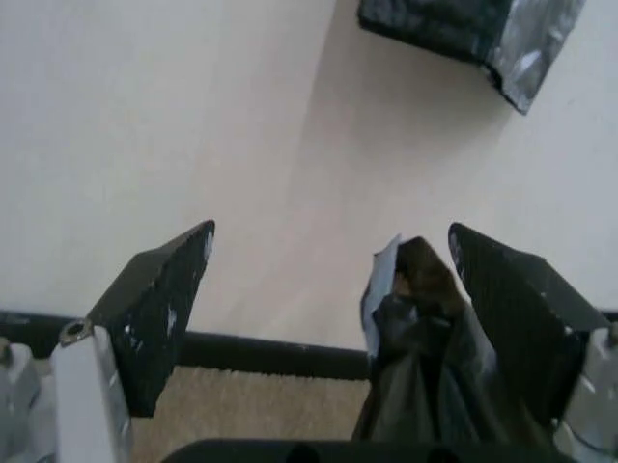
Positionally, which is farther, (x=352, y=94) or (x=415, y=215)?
(x=415, y=215)

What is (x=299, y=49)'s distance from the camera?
301 mm

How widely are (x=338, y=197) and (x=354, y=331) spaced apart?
0.677 feet

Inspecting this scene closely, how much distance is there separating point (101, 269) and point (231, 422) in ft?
0.736

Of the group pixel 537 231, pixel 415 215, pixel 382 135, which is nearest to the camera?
pixel 382 135

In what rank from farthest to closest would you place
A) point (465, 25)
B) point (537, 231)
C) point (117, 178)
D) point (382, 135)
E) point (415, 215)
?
point (537, 231) → point (415, 215) → point (382, 135) → point (117, 178) → point (465, 25)

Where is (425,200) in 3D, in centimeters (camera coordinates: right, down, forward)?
(16.1, -3.4, 42.7)

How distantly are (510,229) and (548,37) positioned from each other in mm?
243

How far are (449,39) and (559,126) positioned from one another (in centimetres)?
31.4

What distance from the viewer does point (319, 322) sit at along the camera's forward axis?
488 mm

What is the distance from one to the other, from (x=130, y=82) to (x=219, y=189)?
0.113 meters

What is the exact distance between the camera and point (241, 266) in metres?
0.403

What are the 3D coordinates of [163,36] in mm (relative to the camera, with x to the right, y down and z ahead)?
(-125, -128, 268)

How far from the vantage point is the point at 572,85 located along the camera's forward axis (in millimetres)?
398

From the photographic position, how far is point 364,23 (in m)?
0.249

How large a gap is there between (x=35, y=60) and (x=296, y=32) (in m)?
0.220

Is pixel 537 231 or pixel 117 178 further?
pixel 537 231

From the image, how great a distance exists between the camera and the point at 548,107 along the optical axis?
40.5cm

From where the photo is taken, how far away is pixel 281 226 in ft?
1.279

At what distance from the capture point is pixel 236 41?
0.284 meters

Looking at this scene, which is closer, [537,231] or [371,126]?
[371,126]

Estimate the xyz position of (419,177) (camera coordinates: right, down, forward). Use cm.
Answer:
(14.6, -5.4, 40.7)

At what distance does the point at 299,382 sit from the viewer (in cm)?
52.3
